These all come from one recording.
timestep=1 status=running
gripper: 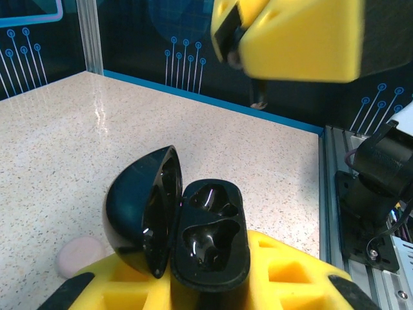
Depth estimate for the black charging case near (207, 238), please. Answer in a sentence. The z-distance from the camera to the black charging case near (207, 238) is 7.2 cm.
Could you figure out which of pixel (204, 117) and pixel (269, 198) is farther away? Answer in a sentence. Given pixel (204, 117) and pixel (269, 198), the farther one from the lens is pixel (204, 117).
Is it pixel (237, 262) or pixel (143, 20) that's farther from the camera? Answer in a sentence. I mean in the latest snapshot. Between pixel (237, 262) and pixel (143, 20), the greater distance from the camera belongs to pixel (143, 20).
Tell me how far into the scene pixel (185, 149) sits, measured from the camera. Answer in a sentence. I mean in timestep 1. Relative to the camera, pixel (185, 149) sits at a depth of 50.1 cm.
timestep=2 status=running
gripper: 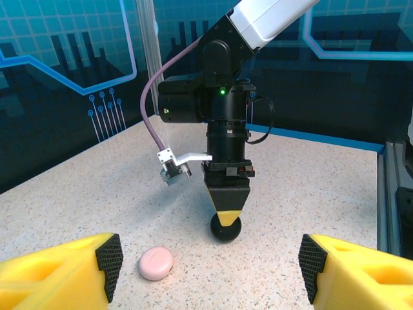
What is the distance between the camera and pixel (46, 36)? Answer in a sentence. Measured from the camera, pixel (46, 36) is 59.4 cm away.
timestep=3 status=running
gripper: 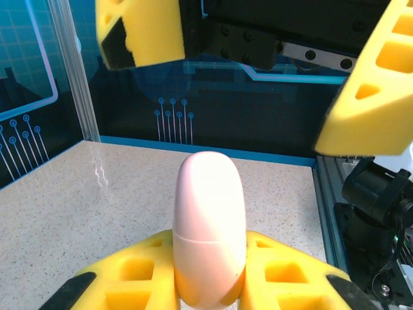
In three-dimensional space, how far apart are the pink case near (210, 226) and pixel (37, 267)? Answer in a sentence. Taking depth into account, the pink case near (210, 226) and pixel (37, 267) are 45.6 cm apart.
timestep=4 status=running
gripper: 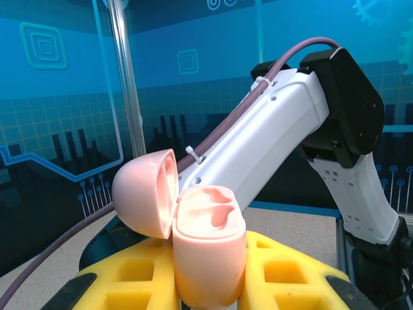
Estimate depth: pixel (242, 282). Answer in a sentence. From where the picture was taken, pixel (242, 282) is about 6.5 cm away.
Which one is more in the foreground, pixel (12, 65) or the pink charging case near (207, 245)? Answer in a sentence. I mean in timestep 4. Measured from the camera, the closer of pixel (12, 65) and the pink charging case near (207, 245) is the pink charging case near (207, 245).
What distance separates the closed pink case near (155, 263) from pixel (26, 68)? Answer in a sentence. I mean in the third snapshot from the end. The actual distance between the closed pink case near (155, 263) and pixel (26, 68) is close to 53.9 cm.
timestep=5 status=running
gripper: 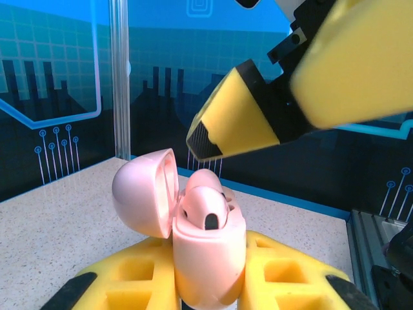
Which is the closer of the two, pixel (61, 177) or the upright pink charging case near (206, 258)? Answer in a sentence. Of pixel (61, 177) and the upright pink charging case near (206, 258), the one in front from the camera's view is the upright pink charging case near (206, 258).
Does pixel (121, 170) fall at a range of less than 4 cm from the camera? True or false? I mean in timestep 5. false
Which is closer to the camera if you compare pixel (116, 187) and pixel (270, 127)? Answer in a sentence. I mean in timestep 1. Of pixel (116, 187) and pixel (270, 127), the shallower in depth is pixel (116, 187).
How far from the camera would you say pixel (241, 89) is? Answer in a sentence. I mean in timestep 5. The distance between the lens and pixel (241, 89) is 15.7 cm.
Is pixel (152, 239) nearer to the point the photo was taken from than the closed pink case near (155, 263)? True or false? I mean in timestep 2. false
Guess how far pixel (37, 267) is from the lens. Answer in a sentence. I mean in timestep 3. Pixel (37, 267) lies at roughly 39.2 cm from the camera.
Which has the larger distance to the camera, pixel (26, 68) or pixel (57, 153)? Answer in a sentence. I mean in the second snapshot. Comparing pixel (26, 68) with pixel (57, 153), the object at greater depth is pixel (57, 153).
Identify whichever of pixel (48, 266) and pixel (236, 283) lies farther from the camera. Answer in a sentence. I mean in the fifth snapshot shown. Of pixel (48, 266) and pixel (236, 283), the camera is farther from pixel (48, 266).
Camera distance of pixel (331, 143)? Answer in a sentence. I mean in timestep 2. Seen from the camera, pixel (331, 143) lies at a depth of 66.6 cm.
